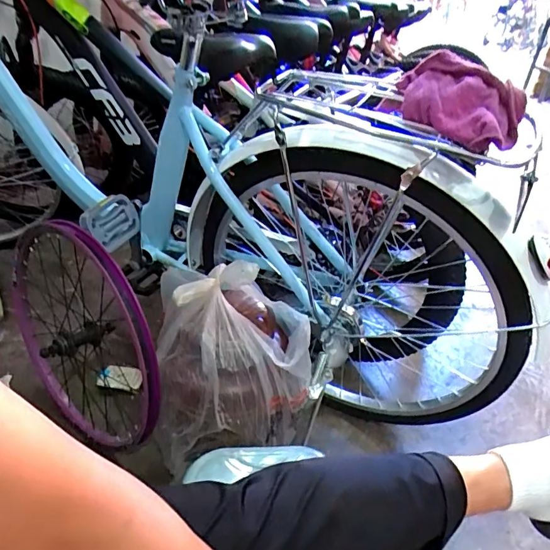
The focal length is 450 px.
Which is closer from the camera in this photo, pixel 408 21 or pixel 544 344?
pixel 544 344

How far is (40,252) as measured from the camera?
79.9 centimetres

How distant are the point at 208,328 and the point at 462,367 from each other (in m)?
0.73

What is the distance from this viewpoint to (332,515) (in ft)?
1.59

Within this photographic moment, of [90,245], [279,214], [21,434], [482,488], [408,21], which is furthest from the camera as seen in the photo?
[408,21]

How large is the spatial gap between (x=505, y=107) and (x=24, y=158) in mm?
1166

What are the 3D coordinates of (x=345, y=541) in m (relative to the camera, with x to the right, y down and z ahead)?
(0.075, 0.285, 0.483)

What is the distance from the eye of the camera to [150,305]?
4.046 ft

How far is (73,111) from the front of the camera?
1.32 meters

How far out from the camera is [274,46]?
782 mm

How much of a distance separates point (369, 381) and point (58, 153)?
0.82 metres

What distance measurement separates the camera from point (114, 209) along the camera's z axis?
0.73 m

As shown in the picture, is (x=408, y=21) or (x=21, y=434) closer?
(x=21, y=434)

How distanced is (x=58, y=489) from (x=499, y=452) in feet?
1.75

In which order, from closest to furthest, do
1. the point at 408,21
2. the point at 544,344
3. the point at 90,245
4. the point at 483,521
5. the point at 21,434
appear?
the point at 21,434
the point at 90,245
the point at 483,521
the point at 544,344
the point at 408,21

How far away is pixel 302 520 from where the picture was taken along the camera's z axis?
1.547 feet

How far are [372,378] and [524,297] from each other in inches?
19.72

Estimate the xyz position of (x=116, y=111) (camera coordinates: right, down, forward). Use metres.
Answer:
(-0.356, -0.367, 1.010)

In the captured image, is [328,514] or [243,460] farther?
[243,460]

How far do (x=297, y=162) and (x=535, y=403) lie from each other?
0.79 metres

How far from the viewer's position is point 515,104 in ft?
1.64

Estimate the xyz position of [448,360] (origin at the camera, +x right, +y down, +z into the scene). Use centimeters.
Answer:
(42.3, 20.7, 109.7)

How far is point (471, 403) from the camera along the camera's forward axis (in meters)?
0.76
